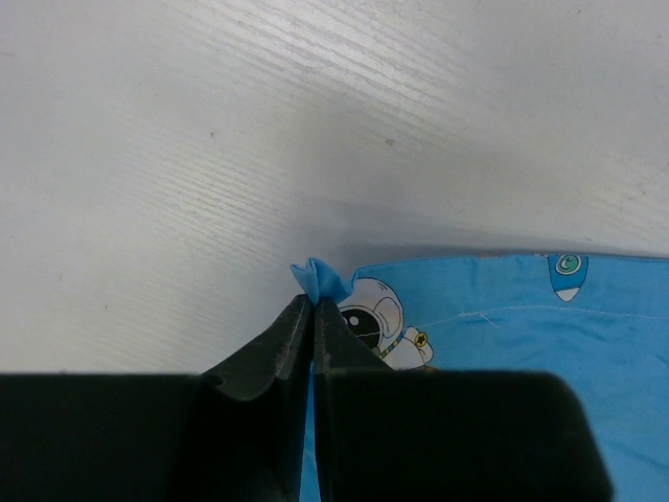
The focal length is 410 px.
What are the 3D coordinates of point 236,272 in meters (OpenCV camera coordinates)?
(-0.042, 0.007, 0.185)

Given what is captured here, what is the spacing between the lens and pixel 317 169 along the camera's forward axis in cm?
17.3

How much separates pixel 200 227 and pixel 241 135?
0.143ft

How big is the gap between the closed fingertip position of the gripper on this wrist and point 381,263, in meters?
0.047

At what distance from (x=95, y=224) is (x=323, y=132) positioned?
10.8cm

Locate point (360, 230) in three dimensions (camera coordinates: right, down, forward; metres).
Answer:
(0.013, -0.012, 0.181)

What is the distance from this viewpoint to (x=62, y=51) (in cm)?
15.7

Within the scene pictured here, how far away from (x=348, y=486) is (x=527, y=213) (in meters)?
0.178

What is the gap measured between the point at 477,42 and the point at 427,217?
71 millimetres

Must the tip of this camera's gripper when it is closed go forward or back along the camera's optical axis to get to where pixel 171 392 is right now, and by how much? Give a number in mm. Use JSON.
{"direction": "back", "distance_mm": 116}

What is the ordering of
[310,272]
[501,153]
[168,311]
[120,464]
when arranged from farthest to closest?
[168,311] → [501,153] → [310,272] → [120,464]

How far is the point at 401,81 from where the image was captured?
162 mm

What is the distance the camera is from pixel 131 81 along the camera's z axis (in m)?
0.161

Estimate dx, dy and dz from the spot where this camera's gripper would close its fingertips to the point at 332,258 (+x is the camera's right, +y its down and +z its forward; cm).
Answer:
(0.7, -1.6, 3.4)

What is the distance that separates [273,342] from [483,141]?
0.416 ft

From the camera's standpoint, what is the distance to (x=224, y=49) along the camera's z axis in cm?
15.8

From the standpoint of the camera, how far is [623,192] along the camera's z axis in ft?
0.583

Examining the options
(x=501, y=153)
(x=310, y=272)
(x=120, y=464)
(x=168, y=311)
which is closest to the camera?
(x=120, y=464)

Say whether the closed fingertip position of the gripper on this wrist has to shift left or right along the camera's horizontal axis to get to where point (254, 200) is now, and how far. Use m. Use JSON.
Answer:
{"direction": "left", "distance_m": 0.027}

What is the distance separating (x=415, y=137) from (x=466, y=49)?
0.038 m

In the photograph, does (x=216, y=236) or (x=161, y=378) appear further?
(x=216, y=236)

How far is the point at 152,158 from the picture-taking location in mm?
171

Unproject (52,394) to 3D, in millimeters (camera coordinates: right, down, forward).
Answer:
(-23, 11, 33)

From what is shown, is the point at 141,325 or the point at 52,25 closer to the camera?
the point at 52,25

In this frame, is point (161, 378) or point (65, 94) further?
point (65, 94)

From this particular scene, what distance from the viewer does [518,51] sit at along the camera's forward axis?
0.523 feet

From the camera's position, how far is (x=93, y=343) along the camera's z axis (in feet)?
0.652
